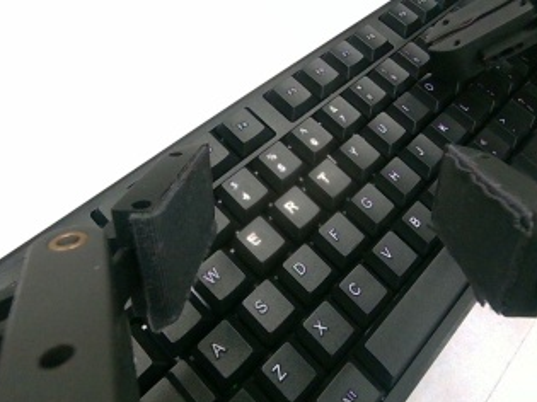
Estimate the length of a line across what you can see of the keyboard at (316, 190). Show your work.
True size ≈ 12.7 cm
Edges: (213, 118), (472, 300)
Apparent size = √((472 - 213)² + (300 - 118)²) = 317 px
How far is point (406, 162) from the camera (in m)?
0.160
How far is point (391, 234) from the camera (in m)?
0.142
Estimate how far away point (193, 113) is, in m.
0.179
